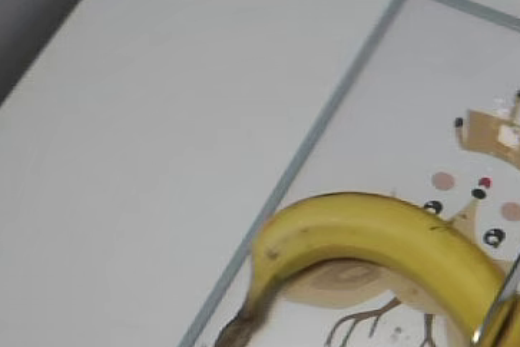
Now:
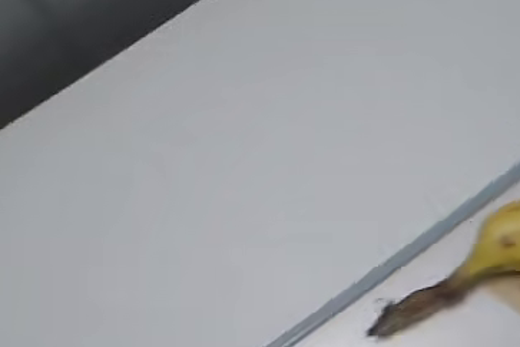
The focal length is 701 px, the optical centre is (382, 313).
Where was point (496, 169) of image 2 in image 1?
[254, 201]
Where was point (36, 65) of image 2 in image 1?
out of view
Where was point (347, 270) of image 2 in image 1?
[167, 333]
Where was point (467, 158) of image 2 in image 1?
[228, 202]
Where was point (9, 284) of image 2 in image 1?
out of view
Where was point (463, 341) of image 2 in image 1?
out of view
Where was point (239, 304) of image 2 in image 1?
out of view
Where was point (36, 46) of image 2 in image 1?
out of view
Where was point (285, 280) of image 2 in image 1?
out of view
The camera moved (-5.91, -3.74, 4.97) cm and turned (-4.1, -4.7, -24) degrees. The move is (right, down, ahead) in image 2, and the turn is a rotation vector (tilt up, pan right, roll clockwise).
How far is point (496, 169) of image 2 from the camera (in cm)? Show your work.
In image 1: (254, 201)
Lens distortion: small
Corrected for the turn = (254, 201) rotated by (4.1, 4.7, 24) degrees = (377, 120)
Shift in x = 377 - 496 = -119 px
Pixels from centre = 377 - 382 = -5 px
Depth = (focal length · move right - pixels from centre · move ahead) / shift = (701 · (-5.91) - (-5) · 4.97) / (-119) = (-4142.91 - (-24.85)) / (-119) = -4118.06 / (-119) = 34.6 cm
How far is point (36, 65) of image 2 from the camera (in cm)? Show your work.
In image 1: out of view, so can't triangulate
Estimated depth ≈ 42.9 cm
